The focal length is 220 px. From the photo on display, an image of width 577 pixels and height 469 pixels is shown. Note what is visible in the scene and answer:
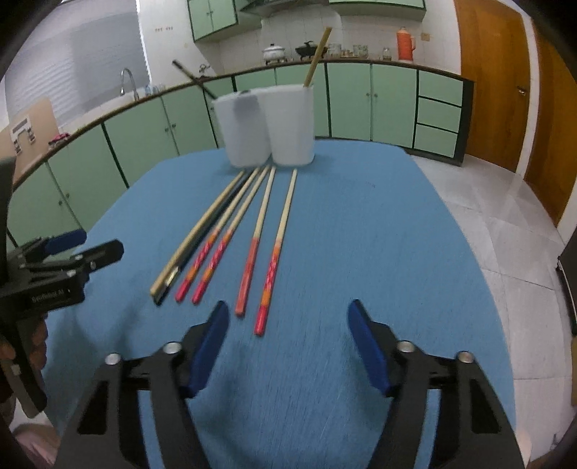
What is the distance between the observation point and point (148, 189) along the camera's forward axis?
0.361 m

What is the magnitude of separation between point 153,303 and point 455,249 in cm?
28.8

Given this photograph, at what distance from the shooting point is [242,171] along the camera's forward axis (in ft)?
1.070

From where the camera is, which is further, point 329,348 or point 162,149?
point 162,149

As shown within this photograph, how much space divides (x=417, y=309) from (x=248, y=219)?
18.6cm

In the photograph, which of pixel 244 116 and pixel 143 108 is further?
pixel 143 108

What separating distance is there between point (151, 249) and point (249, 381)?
190 millimetres

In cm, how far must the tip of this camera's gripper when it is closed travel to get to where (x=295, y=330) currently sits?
2.4

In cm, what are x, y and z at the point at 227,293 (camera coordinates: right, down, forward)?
(-4.9, 3.8, 17.0)

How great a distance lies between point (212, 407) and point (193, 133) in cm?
186.8

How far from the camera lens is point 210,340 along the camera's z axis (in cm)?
8.5

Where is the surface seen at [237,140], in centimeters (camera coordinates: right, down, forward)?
(-7.9, -16.2, 30.7)

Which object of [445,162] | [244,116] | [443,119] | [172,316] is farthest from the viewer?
[445,162]

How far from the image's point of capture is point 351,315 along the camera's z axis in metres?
0.111

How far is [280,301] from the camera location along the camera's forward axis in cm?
16.0

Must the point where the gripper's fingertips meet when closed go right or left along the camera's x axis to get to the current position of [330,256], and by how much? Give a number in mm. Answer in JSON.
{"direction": "right", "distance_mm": 34}

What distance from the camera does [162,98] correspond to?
112.9 centimetres

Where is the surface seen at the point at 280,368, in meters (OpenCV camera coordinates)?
(-0.005, 0.076, 0.123)

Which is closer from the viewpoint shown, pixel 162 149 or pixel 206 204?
pixel 206 204

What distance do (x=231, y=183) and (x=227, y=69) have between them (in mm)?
2831

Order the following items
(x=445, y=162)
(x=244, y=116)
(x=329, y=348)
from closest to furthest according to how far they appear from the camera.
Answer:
(x=329, y=348), (x=244, y=116), (x=445, y=162)

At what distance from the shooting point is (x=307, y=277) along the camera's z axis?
6.81 inches

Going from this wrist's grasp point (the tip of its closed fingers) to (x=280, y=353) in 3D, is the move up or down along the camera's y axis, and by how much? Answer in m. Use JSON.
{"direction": "down", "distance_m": 0.033}

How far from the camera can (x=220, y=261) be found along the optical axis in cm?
19.7

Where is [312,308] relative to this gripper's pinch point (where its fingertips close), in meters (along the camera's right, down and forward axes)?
(0.015, 0.008, 0.023)

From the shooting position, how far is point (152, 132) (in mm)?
1175

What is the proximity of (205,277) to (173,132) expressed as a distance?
164.6 centimetres
